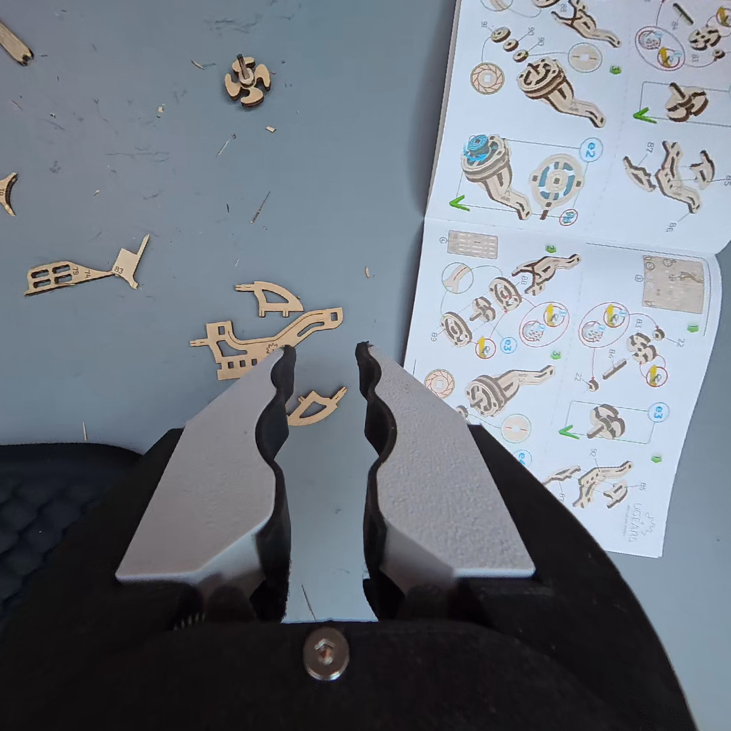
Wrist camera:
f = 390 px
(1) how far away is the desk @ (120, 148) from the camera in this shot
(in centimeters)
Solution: Approx. 19.2 cm.
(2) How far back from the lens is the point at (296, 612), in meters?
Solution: Approx. 0.193 m.
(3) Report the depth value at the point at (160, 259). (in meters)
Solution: Approx. 0.192 m.
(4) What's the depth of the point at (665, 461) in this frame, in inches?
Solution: Approx. 8.0 in.
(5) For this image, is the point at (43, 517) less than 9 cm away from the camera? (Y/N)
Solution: N.
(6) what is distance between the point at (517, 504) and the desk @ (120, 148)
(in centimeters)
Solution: Approx. 23.5 cm.
